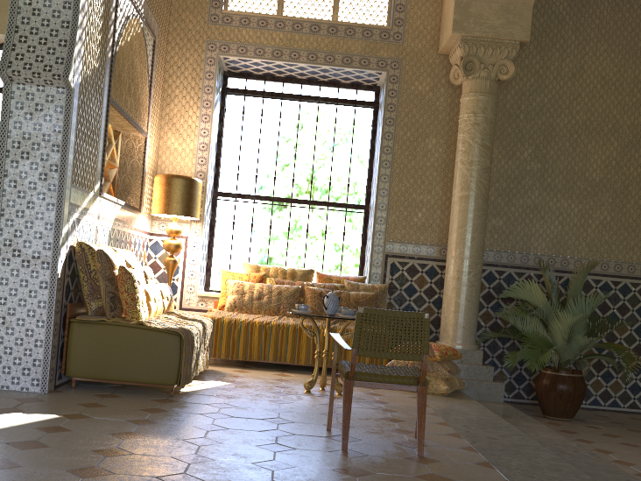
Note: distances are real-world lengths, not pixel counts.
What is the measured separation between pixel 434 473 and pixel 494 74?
7.99 metres

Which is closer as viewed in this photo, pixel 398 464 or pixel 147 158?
pixel 398 464

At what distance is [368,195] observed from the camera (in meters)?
14.0

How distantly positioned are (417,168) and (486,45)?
7.32 feet

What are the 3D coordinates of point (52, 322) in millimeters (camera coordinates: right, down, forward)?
(-2704, 832, 7783)

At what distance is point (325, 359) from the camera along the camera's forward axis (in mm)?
9781

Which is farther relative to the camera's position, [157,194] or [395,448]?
[157,194]

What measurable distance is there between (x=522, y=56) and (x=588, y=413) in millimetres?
6027

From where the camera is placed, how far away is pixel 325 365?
32.1ft

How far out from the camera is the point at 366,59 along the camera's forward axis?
43.1ft

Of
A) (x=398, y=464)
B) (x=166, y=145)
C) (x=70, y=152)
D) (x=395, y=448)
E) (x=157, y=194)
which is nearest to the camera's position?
(x=398, y=464)

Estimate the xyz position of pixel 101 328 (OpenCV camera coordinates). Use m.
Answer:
(-2.33, 0.93, 8.19)

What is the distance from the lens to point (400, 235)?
1302 centimetres

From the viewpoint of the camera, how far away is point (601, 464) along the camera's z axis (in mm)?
7644

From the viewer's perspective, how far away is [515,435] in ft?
25.9

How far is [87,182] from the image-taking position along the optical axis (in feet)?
28.9

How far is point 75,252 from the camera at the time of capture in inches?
335

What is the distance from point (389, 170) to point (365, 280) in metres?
1.93

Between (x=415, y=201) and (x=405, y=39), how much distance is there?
2704mm

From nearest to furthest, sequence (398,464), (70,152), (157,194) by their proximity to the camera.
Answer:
1. (398,464)
2. (70,152)
3. (157,194)

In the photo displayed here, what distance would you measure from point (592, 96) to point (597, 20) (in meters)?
1.28

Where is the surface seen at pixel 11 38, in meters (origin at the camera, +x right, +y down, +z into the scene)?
(-3.08, -2.00, 7.85)

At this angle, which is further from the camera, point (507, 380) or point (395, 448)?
point (507, 380)
